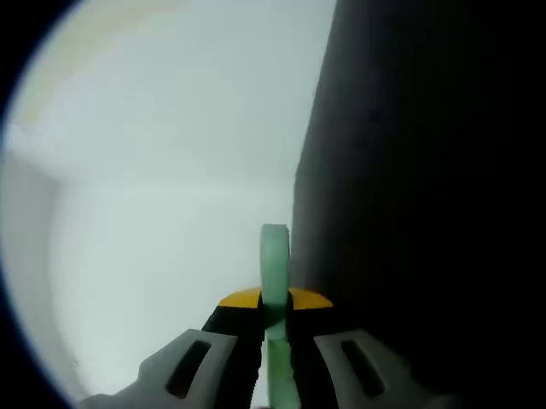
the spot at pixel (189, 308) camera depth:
18.3 in
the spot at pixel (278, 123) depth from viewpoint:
11.6 in
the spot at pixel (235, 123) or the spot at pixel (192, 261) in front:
The spot at pixel (235, 123)
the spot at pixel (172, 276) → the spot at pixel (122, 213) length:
14.0 in
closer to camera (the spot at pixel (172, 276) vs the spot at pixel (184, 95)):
The spot at pixel (184, 95)
